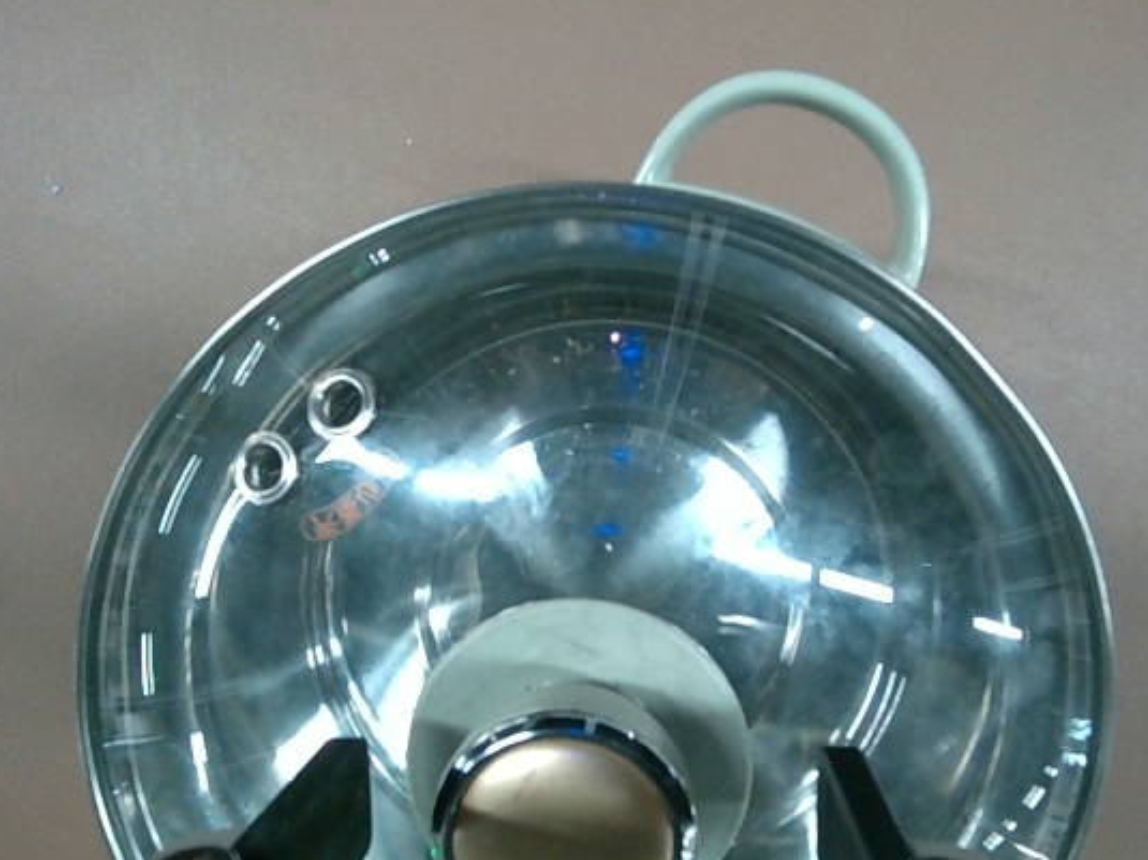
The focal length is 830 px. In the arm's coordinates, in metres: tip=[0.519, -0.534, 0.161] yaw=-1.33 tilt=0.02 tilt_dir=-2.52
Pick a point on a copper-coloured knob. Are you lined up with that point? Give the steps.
Copper-coloured knob: at (565, 837)
Going straight down, the gripper lands at: (593, 795)
Offset right in the picture ~ -0.002 m
Offset up in the picture ~ 0.007 m, ignoring height (the point only appears below the landing spot because of the viewpoint)
Picture right, in the arm's axes = (cos(yaw), sin(yaw)) = (cos(-1.33), sin(-1.33)) = (0.238, -0.971)
Picture up, in the arm's axes = (-sin(yaw), cos(yaw)) = (0.971, 0.238)
Move = offset right * picture right + offset up * picture up = -0.002 * (0.238, -0.971) + 0.007 * (0.971, 0.238) = (0.006, 0.004) m
Target = tip + move = (0.519, -0.534) + (0.006, 0.004) = (0.525, -0.530) m
Distance to move = sqrt(0.006**2 + 0.004**2) = 0.007 m
Lined up (within 0.02 m)? 0.007 < 0.02, so yes
